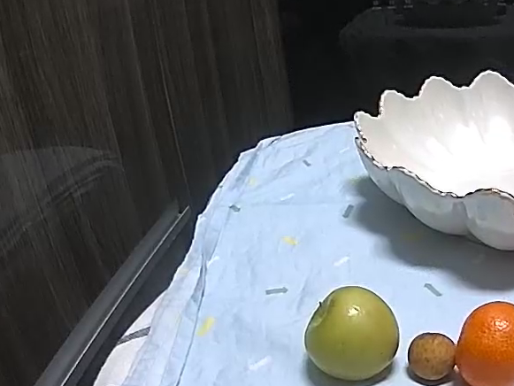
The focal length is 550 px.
How wide does the hand have to open to take the green apple in cm? Reply in plain English. I'd say 4.6 centimeters.
Say how far the green apple at (352,334) is from the white scalloped bowl at (510,166). Report lengths in cm. Reply in plain English. Around 29.9 centimeters, point to point.
Which of the two, the white scalloped bowl or the green apple, is further from the camera? Reply in plain English. I think the white scalloped bowl.
